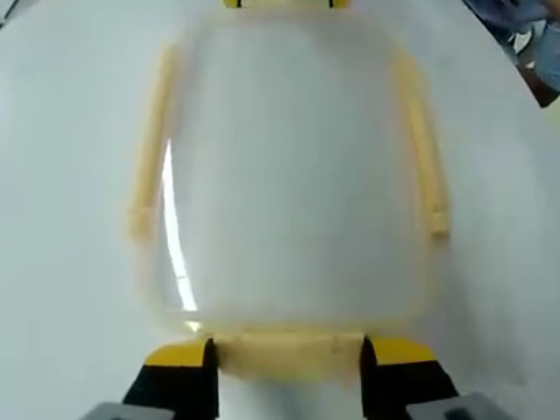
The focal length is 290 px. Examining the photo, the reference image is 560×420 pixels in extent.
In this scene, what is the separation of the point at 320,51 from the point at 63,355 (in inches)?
9.69

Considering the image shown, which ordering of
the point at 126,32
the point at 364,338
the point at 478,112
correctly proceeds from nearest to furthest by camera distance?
the point at 364,338, the point at 478,112, the point at 126,32

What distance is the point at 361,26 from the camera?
6.58 inches

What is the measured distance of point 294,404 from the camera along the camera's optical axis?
112 millimetres

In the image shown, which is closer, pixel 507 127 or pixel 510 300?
pixel 510 300

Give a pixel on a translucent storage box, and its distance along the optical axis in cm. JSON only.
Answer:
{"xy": [290, 180], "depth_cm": 13.9}

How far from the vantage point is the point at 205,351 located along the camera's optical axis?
92 millimetres

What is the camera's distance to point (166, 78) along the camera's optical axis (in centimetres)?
15.9

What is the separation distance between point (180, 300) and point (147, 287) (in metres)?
0.019

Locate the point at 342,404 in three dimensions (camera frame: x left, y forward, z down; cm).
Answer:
(-2.9, 11.1, 9.2)

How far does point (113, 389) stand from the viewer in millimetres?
114

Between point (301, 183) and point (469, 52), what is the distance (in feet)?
0.581

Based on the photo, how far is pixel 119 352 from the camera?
0.394ft

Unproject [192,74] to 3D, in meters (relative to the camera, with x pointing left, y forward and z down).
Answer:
(0.054, 0.159, -0.084)

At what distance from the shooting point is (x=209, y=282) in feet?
0.421

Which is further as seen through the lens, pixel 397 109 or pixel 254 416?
pixel 397 109

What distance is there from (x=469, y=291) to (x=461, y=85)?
0.133m

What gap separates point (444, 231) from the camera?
130 mm
